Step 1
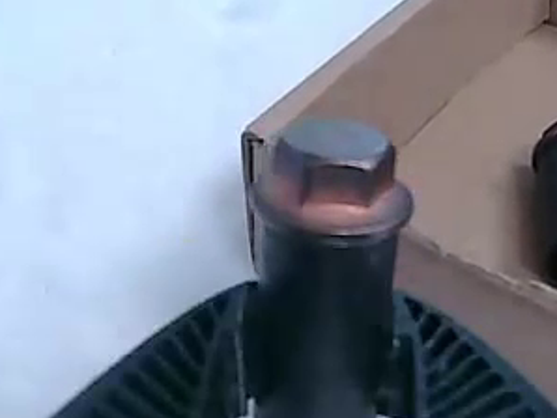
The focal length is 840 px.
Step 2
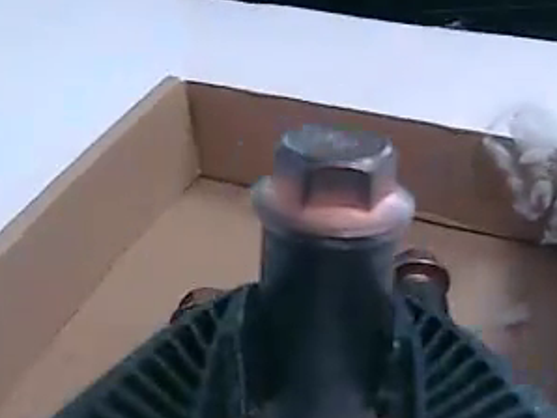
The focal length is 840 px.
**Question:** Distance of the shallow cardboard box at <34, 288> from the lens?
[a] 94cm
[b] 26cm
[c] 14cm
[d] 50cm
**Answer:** [b]

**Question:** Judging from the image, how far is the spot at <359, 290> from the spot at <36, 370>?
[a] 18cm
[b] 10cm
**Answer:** [a]

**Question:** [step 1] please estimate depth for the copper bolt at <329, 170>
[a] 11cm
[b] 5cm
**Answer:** [a]

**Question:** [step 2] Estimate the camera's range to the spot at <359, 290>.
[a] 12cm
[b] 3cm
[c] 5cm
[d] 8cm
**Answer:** [a]

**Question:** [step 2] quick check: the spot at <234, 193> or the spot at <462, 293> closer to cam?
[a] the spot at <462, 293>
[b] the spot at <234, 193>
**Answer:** [a]

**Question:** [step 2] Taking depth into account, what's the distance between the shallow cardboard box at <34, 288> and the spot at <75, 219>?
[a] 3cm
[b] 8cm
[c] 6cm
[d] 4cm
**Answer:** [a]

